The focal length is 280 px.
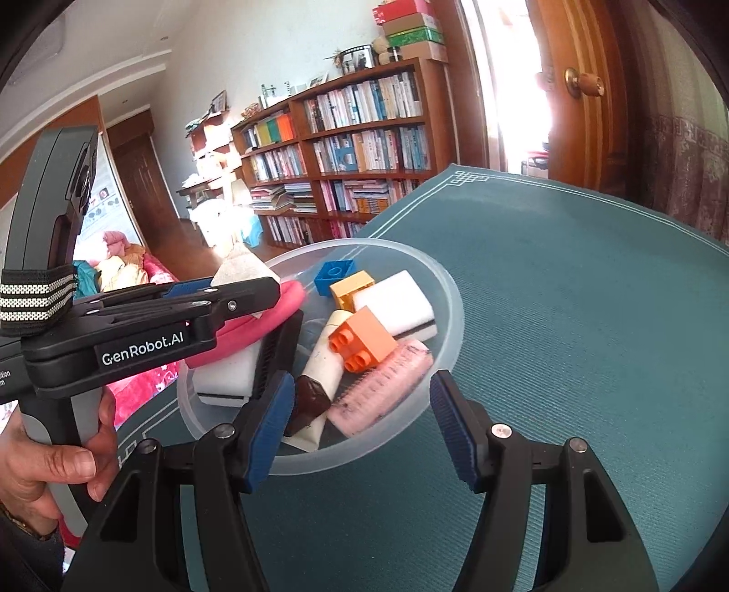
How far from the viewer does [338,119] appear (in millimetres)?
1126

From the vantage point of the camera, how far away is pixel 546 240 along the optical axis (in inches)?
9.53

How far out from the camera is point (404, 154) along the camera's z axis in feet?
3.438

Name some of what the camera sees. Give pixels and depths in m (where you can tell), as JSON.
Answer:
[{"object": "teal table cloth", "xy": [570, 295], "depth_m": 0.176}, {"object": "brown bottle", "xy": [310, 401], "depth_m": 0.137}, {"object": "white sponge", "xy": [394, 303]}, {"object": "yellow brick", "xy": [351, 287], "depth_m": 0.196}, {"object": "pink ruler", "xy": [382, 385]}, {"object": "orange brick", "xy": [365, 339], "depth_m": 0.152}]

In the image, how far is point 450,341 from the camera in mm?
147

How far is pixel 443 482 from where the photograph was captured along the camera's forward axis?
0.363 feet

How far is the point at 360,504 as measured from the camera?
0.363 feet

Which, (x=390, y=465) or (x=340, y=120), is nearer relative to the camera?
(x=390, y=465)

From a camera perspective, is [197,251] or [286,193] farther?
[197,251]

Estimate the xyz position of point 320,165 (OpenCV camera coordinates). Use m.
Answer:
(-0.234, -0.764, 1.399)

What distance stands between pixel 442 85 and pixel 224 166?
6.483 ft

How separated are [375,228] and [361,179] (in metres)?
1.056

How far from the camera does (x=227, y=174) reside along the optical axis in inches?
79.12

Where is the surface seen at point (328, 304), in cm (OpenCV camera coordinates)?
(-2.8, 0.1, 22.0)

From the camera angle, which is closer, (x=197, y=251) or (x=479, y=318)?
(x=479, y=318)

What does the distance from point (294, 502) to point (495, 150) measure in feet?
4.527

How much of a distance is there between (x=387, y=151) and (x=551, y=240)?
40.96 inches

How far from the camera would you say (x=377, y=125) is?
1.009m
